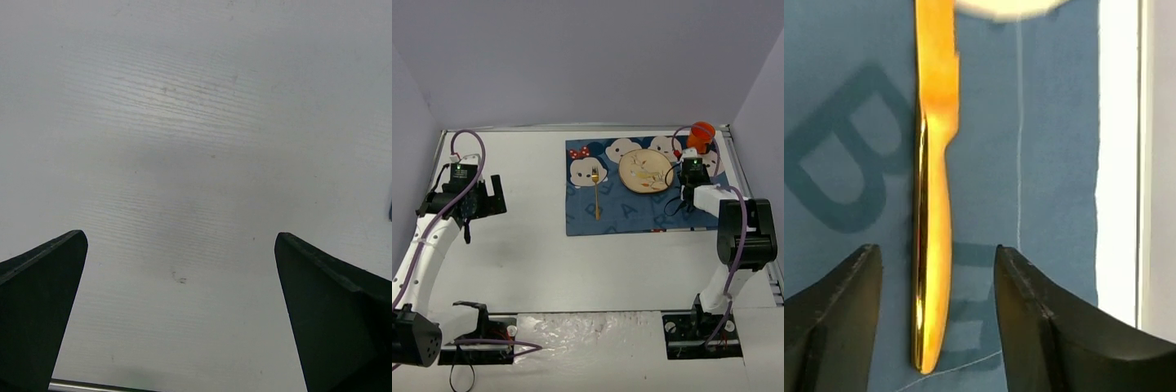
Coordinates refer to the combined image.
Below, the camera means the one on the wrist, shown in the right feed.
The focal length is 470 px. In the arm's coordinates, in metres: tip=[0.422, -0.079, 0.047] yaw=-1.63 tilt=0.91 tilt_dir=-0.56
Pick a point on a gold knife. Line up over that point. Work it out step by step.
Gold knife: at (932, 143)
Going straight down, the gripper lands at: (882, 234)
Error right in the picture ≈ 0.020 m
Error up in the picture ≈ 0.034 m
Picture right, in the arm's axes = (cos(yaw), sin(yaw)) = (cos(-1.63), sin(-1.63)) = (-0.059, -0.998)
Picture up, in the arm's axes = (-sin(yaw), cos(yaw)) = (0.998, -0.059)
Move = error right × picture right + error up × picture up = 0.020 × (-0.059, -0.998) + 0.034 × (0.998, -0.059) = (0.033, -0.022) m
New position = tip + move = (0.422, -0.079) + (0.033, -0.022) = (0.455, -0.101) m
Distance to move = √(0.033² + (-0.022)²) = 0.040 m
Lined up before moving (within 0.02 m)? 0.040 ≥ 0.02, so no
